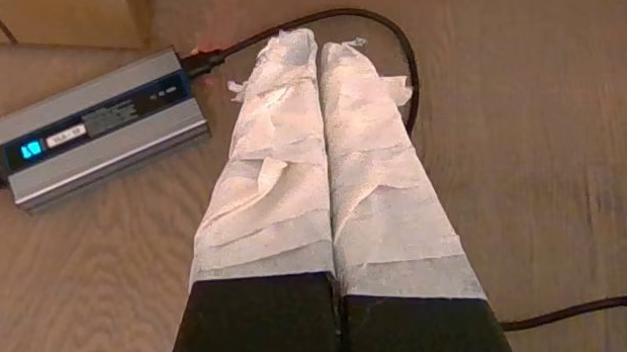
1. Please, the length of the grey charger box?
Approximately 22.5 centimeters.
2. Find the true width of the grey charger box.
Approximately 11.3 centimeters.
